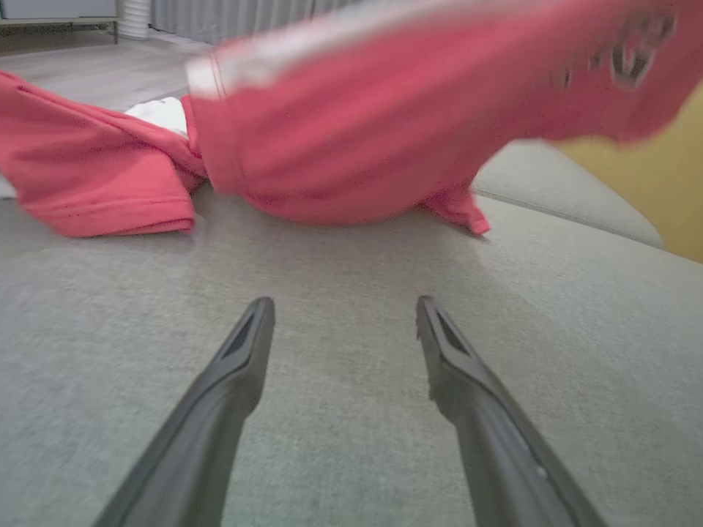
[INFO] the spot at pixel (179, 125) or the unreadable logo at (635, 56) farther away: The spot at pixel (179, 125)
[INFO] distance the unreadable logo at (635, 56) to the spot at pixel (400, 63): 10.9 cm
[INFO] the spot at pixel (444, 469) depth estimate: 15.0 cm
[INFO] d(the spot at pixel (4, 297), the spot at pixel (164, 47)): 322.8 cm
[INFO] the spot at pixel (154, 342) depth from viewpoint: 16.0 cm
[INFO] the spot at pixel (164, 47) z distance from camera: 265.8 cm
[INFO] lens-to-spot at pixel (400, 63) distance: 17.1 cm
